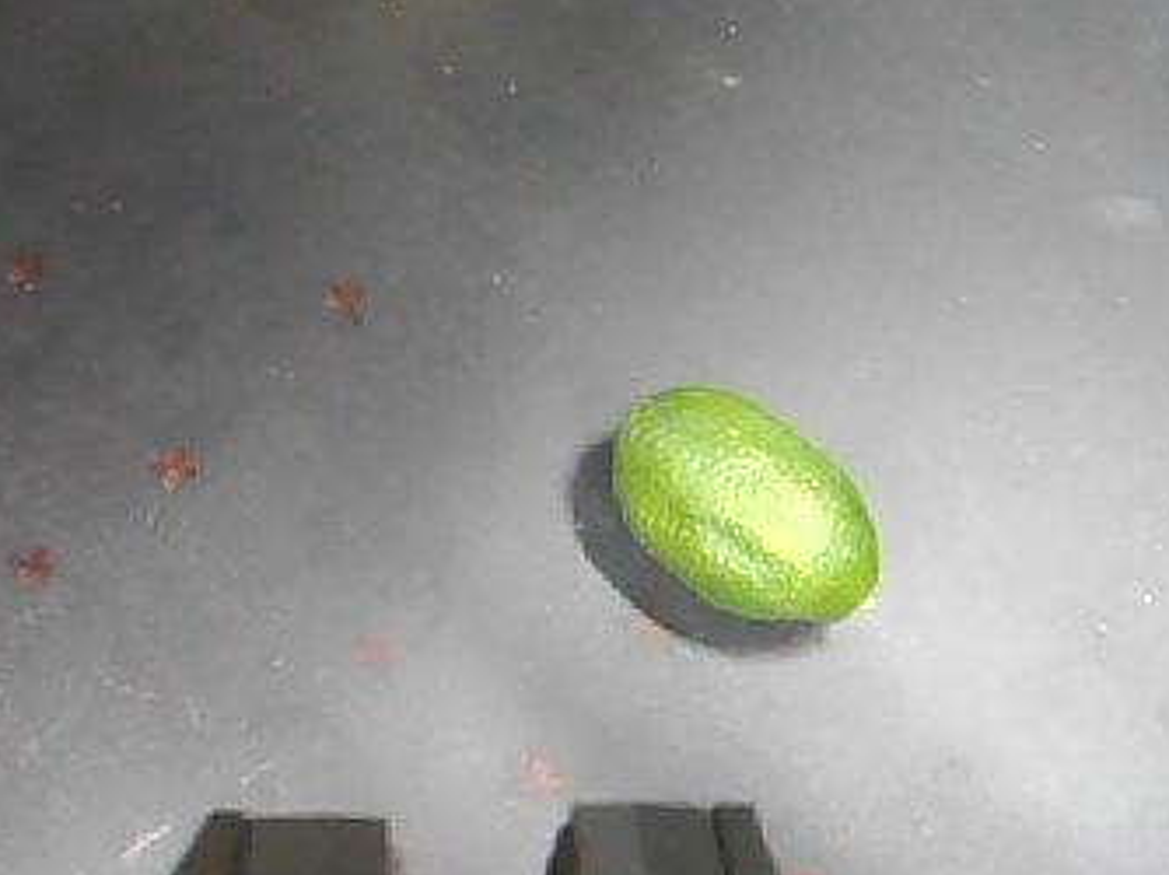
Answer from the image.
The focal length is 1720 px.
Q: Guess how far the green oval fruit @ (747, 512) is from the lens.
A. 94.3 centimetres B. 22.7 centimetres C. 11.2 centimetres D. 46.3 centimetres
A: D
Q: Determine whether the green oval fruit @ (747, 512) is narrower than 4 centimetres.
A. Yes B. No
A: B
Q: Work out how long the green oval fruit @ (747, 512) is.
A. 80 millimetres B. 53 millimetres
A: A
